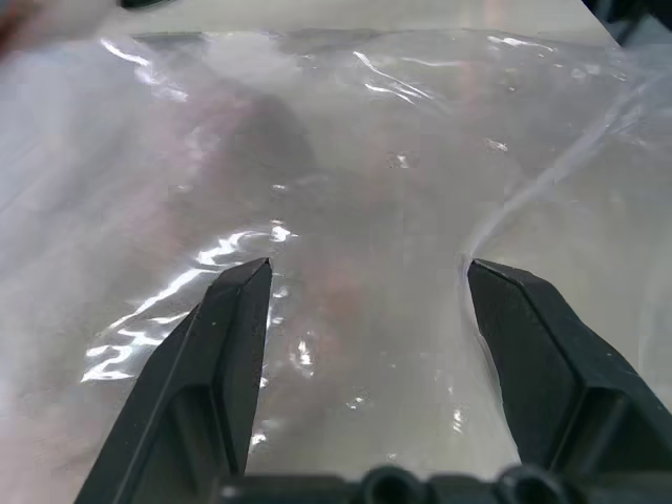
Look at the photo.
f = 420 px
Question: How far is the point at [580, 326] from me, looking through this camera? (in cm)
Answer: 6.8 cm

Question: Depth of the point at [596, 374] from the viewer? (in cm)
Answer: 6.1 cm

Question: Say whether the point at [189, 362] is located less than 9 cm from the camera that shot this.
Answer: yes

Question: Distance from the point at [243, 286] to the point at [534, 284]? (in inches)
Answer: 2.2 in

